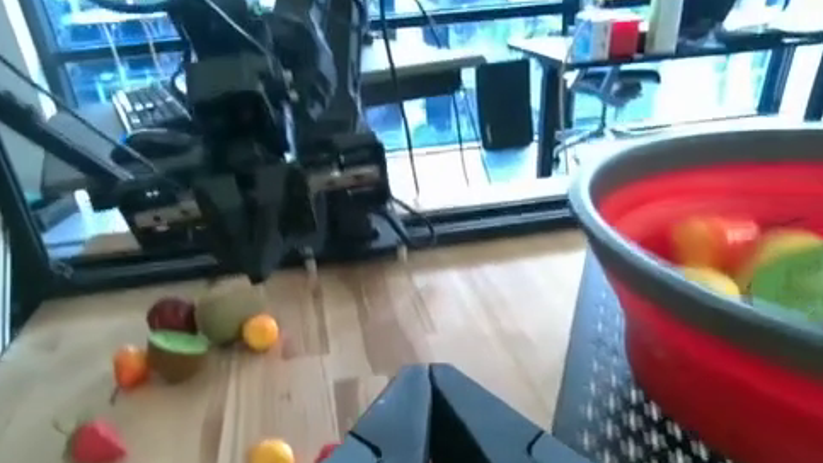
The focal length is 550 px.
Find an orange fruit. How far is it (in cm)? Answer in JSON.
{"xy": [130, 356], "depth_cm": 47.1}
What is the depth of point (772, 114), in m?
3.49
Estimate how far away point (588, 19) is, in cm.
208.8
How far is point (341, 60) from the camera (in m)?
0.58
